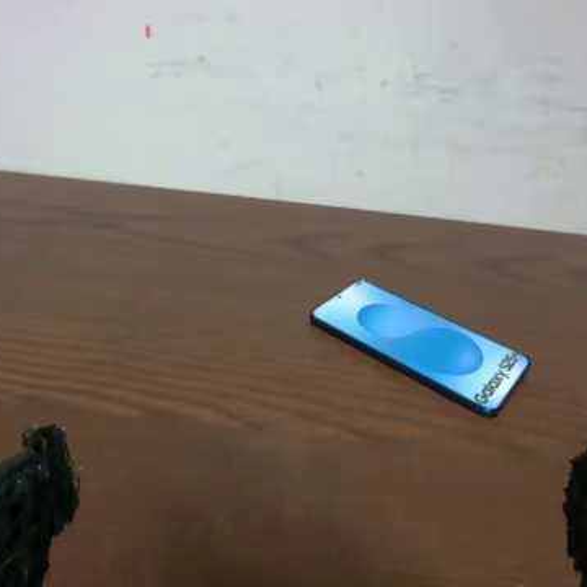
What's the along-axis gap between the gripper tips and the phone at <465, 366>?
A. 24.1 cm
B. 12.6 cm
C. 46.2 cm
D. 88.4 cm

A

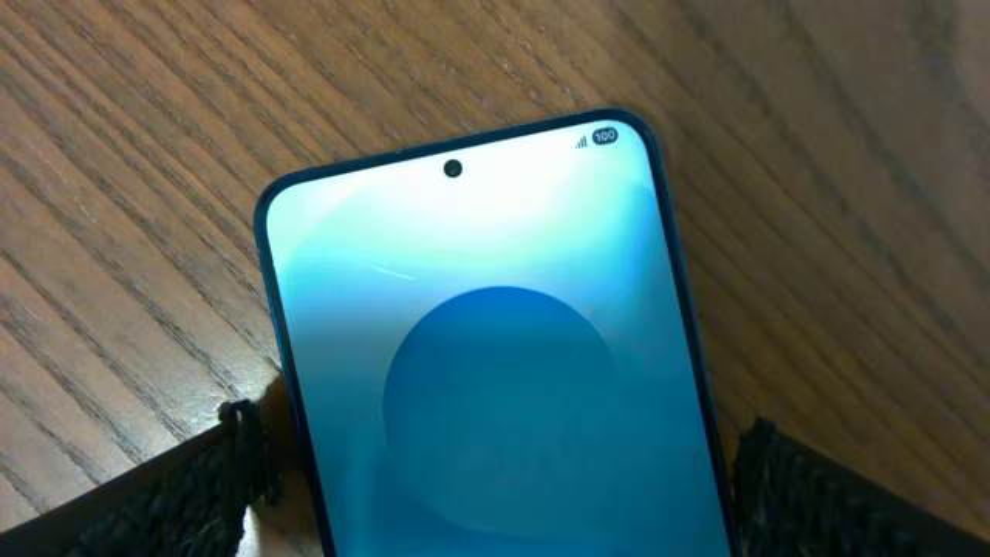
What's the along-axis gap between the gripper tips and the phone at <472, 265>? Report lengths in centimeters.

1.4 cm

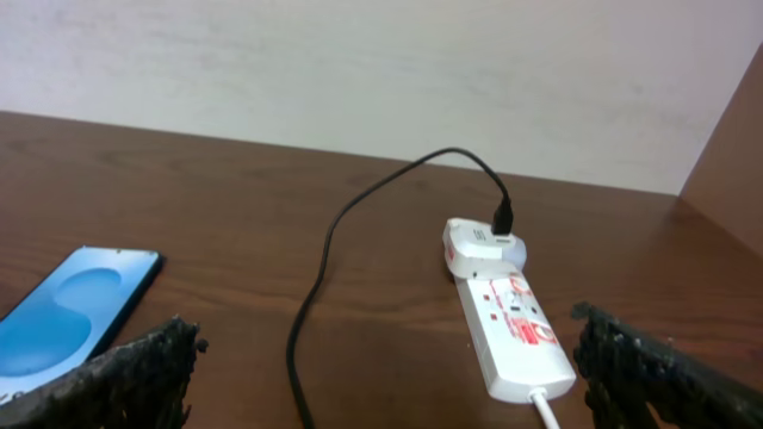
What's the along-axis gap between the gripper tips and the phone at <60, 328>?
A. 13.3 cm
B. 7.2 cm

A

